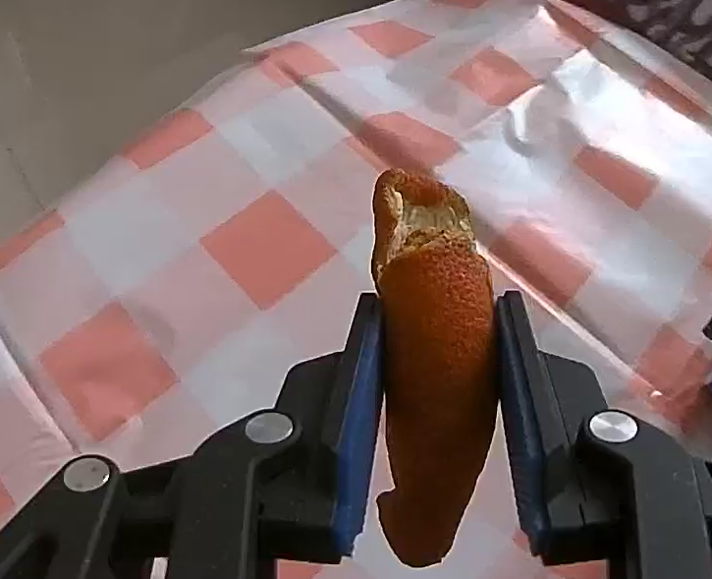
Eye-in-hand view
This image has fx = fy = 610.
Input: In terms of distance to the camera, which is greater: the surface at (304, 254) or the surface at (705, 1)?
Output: That's the surface at (705, 1).
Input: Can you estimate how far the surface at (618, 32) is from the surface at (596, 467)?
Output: 49.1 centimetres
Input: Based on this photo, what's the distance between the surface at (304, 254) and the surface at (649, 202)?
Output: Just about 22.7 centimetres.
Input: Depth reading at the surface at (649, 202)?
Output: 36.5 centimetres or so.
